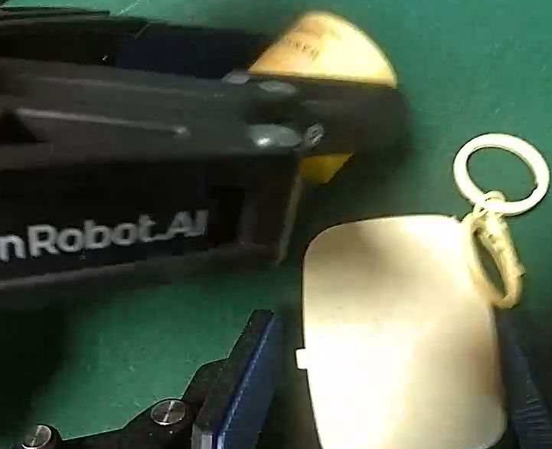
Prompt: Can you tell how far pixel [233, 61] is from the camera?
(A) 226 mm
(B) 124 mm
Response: (B)

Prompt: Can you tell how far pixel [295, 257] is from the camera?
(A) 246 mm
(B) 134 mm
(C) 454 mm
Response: (B)

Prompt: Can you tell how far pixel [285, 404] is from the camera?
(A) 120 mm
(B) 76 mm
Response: (A)

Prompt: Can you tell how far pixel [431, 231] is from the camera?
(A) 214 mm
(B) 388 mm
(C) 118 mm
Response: (C)

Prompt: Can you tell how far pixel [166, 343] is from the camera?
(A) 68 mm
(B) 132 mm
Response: (B)

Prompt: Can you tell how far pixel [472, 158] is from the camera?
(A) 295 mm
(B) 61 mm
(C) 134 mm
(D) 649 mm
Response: (C)

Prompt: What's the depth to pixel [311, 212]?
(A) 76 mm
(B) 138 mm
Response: (B)

